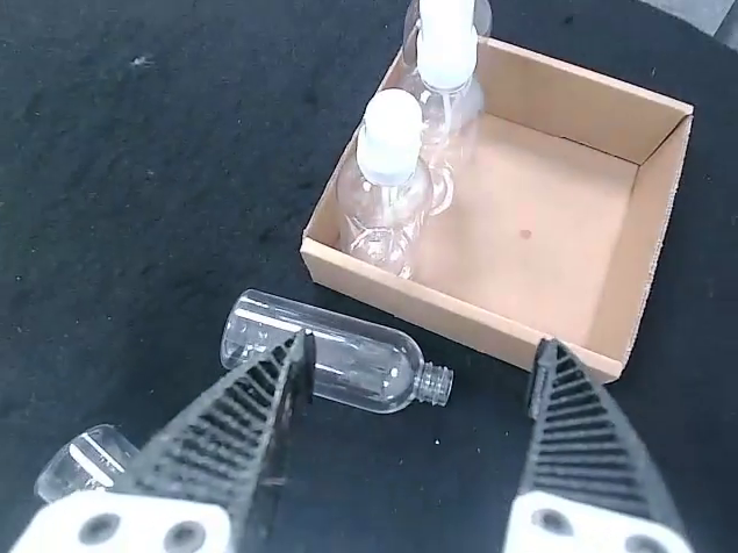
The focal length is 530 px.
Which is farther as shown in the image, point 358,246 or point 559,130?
point 559,130

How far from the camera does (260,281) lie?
29.6cm

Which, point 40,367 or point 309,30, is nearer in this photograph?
point 40,367

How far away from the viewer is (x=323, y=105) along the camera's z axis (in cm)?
33.2

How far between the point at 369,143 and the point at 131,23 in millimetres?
263

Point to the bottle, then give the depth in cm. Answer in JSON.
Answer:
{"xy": [335, 364], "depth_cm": 25.6}

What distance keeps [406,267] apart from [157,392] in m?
0.15

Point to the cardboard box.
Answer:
(461,302)

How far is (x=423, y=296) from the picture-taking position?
0.24 meters

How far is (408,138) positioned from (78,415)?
224 millimetres

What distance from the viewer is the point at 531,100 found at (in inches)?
12.22

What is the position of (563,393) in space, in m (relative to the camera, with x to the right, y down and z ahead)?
(0.039, 0.024, 0.108)

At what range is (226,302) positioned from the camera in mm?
293

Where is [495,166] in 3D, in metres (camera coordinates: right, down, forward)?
(0.076, -0.066, 0.316)

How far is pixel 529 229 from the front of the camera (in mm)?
302

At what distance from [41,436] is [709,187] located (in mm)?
391

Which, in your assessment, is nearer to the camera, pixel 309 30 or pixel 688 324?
pixel 688 324

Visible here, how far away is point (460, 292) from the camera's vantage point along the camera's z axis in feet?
0.95

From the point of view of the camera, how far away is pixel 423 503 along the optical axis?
0.26m
